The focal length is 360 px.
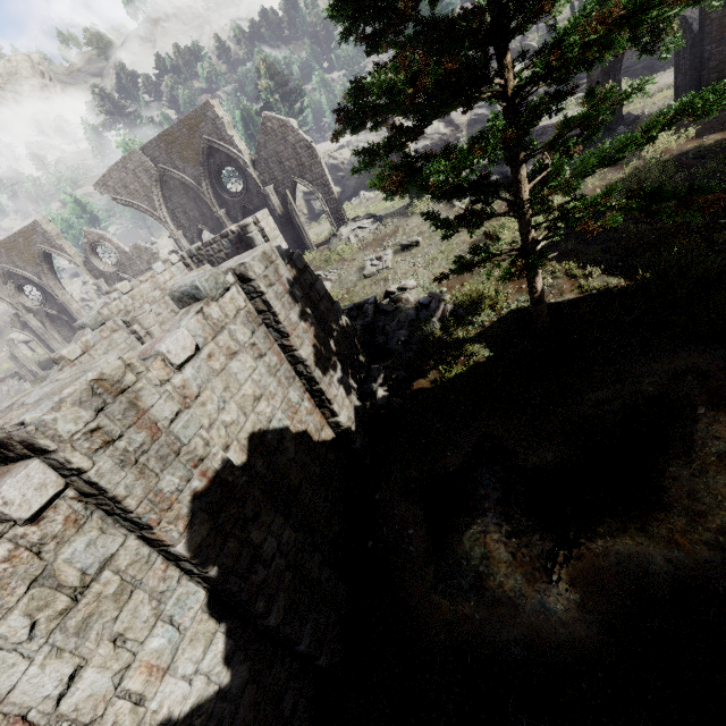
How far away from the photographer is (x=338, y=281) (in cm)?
1841

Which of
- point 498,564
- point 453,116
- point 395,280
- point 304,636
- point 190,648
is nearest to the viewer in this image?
point 190,648

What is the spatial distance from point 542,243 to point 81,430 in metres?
9.96

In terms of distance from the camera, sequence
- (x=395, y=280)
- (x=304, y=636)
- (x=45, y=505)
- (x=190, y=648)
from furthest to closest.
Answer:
(x=395, y=280) → (x=304, y=636) → (x=190, y=648) → (x=45, y=505)

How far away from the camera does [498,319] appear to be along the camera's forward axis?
11.0 meters

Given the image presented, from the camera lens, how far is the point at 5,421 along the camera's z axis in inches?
136

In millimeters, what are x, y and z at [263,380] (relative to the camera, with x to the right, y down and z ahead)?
(-1896, 336, 6934)

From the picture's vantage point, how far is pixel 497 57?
6.82m

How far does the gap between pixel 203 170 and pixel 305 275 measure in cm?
1784

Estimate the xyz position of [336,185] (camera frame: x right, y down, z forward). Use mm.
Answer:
(-2593, -17270, 35312)

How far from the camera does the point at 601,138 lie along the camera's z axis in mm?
15242

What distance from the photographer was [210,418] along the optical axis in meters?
5.54

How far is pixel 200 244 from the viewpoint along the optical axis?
17.9 meters

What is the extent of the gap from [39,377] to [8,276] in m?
8.75

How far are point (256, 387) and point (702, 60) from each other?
19.8 m

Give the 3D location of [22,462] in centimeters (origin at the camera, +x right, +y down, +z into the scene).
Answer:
(-328, 95, 349)

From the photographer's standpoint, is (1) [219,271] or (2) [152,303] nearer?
(1) [219,271]

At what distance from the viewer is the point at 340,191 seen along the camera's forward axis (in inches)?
1377

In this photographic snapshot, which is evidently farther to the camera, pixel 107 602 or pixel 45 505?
pixel 107 602

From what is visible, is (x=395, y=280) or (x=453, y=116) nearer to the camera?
(x=395, y=280)

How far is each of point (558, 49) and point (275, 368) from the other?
7.54 metres

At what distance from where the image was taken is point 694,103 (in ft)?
20.1

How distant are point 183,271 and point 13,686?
18020 mm
